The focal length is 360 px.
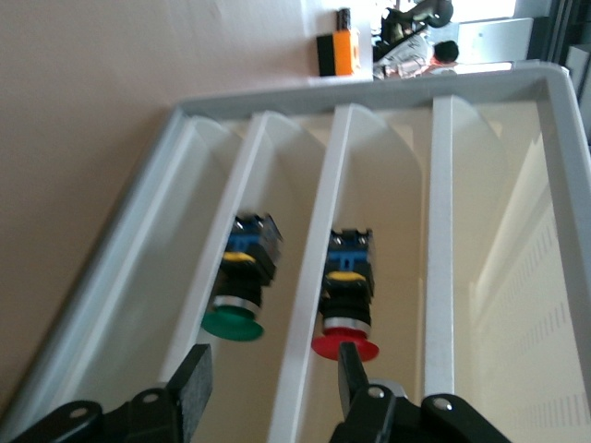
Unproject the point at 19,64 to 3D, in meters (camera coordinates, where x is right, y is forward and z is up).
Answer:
(-0.151, 0.193, 0.088)

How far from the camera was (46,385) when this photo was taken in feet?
0.66

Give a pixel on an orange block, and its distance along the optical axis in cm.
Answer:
(343, 53), 66.9 cm

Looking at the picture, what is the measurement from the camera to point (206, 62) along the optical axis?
351 mm

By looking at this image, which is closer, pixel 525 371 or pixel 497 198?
pixel 525 371

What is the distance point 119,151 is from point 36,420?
0.567 ft

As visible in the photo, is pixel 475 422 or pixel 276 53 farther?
pixel 276 53

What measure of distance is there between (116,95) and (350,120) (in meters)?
0.17

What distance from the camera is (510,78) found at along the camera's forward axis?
22.2 cm

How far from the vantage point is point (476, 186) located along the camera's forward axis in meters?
0.29

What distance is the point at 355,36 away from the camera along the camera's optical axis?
2.265 ft

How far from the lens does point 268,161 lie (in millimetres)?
268

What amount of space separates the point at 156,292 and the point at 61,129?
12.2 cm

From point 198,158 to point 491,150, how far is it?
228mm

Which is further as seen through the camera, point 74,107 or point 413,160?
point 413,160

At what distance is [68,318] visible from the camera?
22.2 centimetres

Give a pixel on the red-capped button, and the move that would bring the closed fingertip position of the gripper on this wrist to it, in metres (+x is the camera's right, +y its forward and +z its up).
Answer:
(326, 346), offset (0.026, 0.038, -0.006)

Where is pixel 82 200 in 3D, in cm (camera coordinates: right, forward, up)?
(-14.1, 23.3, 1.6)

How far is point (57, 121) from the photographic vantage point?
214 millimetres
